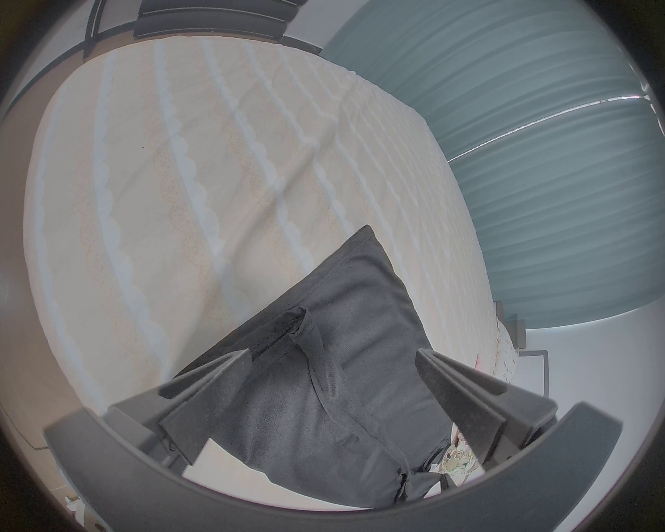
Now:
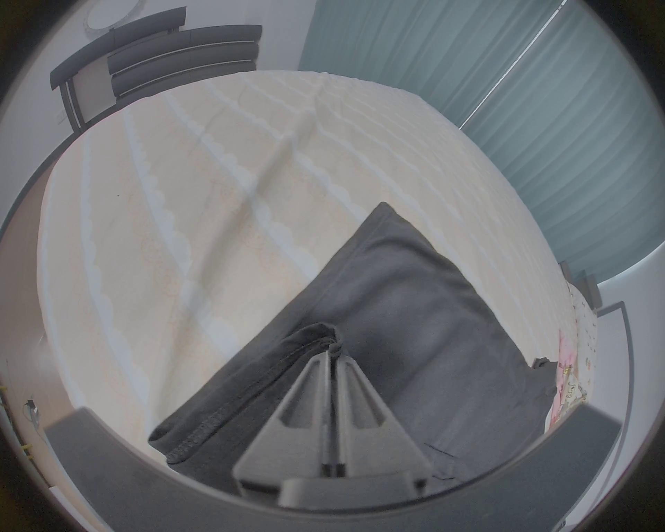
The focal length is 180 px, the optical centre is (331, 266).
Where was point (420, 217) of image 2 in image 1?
[389, 242]
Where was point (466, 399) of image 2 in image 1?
[390, 380]
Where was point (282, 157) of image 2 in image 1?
[303, 163]
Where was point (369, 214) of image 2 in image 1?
[356, 232]
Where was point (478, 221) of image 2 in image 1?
[432, 253]
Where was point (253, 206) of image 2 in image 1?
[275, 204]
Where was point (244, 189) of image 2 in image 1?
[270, 185]
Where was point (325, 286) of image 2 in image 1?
[317, 281]
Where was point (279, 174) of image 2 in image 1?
[299, 180]
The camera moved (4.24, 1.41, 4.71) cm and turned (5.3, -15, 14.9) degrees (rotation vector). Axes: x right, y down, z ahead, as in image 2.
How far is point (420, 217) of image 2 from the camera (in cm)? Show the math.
Match in image 1: (389, 242)
Lens distortion: too large to triangulate
Depth by eye ~ 20.0 cm
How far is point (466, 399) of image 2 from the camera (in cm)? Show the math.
Match in image 1: (390, 380)
Lens distortion: too large to triangulate
Depth by eye ~ 12.2 cm
